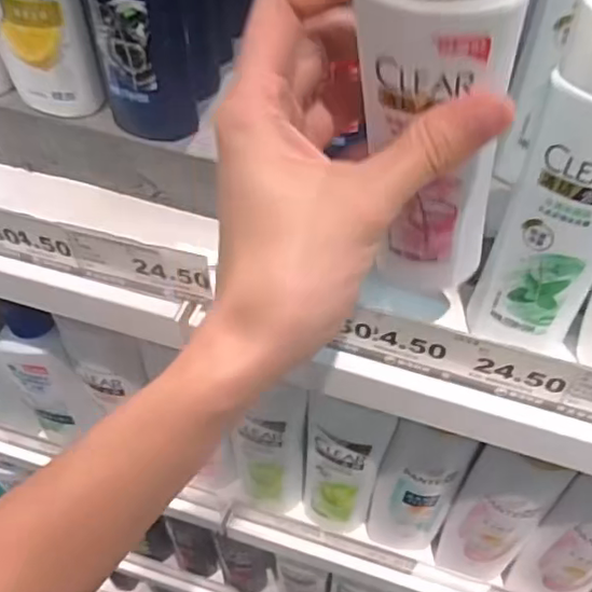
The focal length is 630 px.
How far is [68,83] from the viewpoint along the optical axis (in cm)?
40.5

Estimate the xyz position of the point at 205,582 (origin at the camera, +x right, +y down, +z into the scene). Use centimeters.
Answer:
(-12.4, 39.7, 80.9)

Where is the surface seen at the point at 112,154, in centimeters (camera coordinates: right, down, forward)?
(-11.4, -8.2, 42.6)

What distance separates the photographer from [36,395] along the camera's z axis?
0.55 m

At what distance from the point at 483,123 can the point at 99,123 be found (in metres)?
0.26

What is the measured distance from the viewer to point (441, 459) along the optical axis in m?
0.48

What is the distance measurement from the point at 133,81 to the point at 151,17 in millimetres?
37

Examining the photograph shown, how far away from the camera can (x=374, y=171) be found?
24.6 centimetres

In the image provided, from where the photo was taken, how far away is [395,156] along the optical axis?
245mm

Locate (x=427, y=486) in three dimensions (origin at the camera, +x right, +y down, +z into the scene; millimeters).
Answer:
(109, 159, 497)

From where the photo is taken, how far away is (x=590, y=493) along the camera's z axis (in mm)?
425

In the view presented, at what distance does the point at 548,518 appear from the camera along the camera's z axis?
0.47 meters

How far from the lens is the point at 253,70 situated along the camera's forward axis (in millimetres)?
249

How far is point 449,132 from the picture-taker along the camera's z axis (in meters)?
0.24
